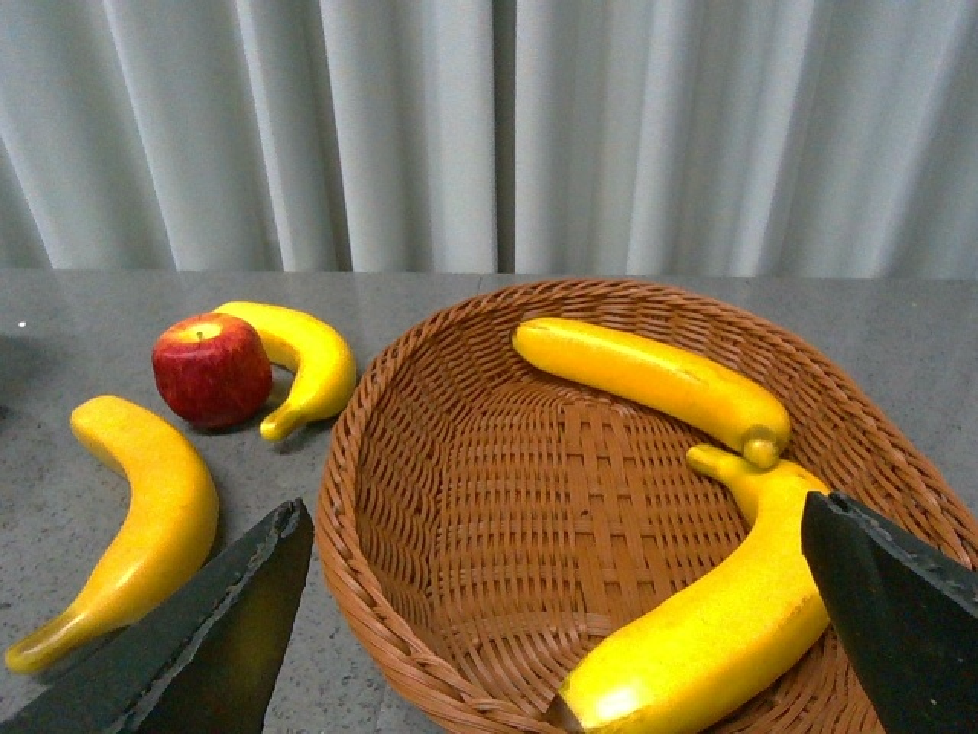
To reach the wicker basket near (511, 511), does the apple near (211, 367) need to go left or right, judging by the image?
right

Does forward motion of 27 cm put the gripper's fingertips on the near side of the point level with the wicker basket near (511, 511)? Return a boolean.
false

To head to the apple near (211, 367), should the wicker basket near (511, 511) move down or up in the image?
up

